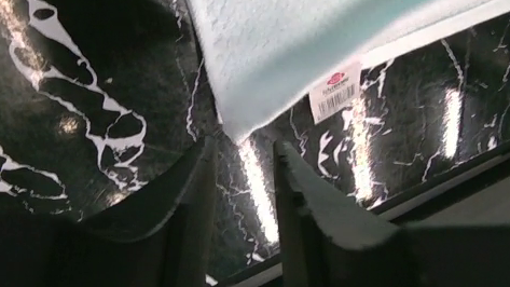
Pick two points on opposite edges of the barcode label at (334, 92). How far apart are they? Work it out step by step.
True size: about 3.1 cm
Opposite edges: (311, 107), (359, 78)
Apparent size = sqrt((359 - 311)^2 + (107 - 78)^2) = 56 px
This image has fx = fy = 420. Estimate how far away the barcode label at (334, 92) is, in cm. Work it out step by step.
Distance from the camera = focal length * true size / apparent size = 420 * 3.1 / 56 = 23.2 cm
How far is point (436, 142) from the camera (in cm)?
28.6
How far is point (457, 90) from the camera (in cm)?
26.8
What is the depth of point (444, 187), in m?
0.316
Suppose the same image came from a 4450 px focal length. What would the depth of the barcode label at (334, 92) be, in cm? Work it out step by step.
Distance from the camera = focal length * true size / apparent size = 4450 * 3.1 / 56 = 246.3 cm
